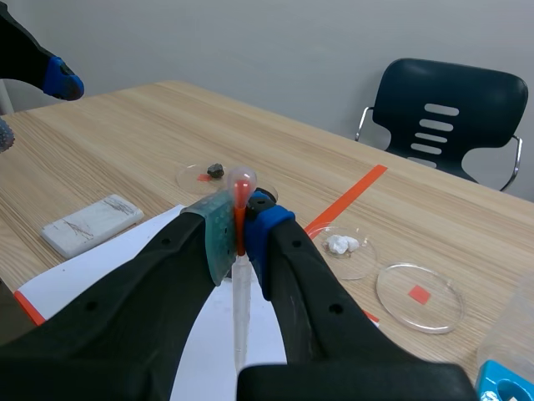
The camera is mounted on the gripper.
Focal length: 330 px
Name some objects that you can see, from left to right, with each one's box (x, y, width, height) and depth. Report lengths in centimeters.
1. white sheet of paper: [18, 206, 267, 195]; 27.1 cm
2. blue plastic object: [43, 57, 41, 43]; 25.0 cm
3. clear petri dish: [176, 162, 50, 33]; 51.3 cm
4. dark gray rock: [207, 163, 17, 16]; 50.5 cm
5. blue plastic object: [244, 191, 51, 109]; 10.5 cm
6. clear petri dish: [308, 226, 69, 54]; 38.7 cm
7. white cotton ball: [325, 235, 24, 20]; 39.6 cm
8. white cotton ball: [345, 236, 15, 16]; 40.2 cm
9. black chair: [355, 58, 173, 132]; 113.0 cm
10. clear petri dish: [376, 262, 89, 72]; 35.1 cm

